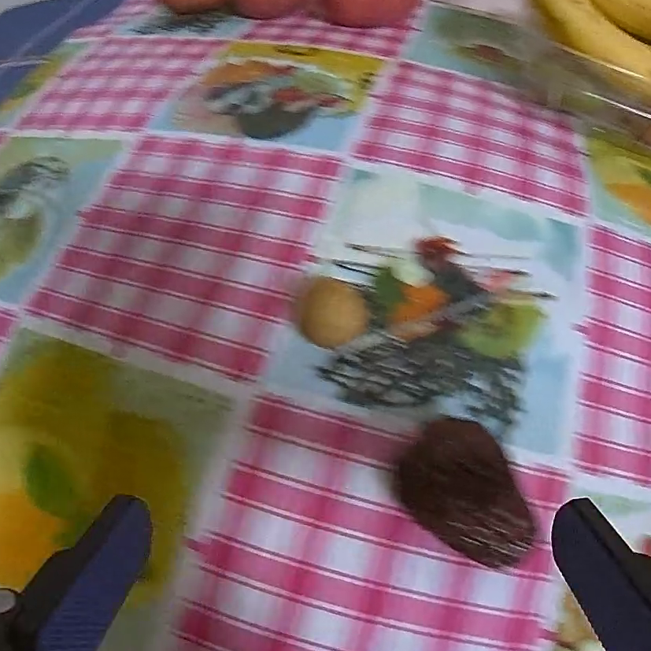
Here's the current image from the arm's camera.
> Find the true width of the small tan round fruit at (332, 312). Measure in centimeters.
2.8
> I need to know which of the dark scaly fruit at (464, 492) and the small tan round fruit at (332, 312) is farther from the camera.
small tan round fruit
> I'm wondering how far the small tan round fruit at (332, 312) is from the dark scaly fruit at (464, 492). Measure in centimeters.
7.7
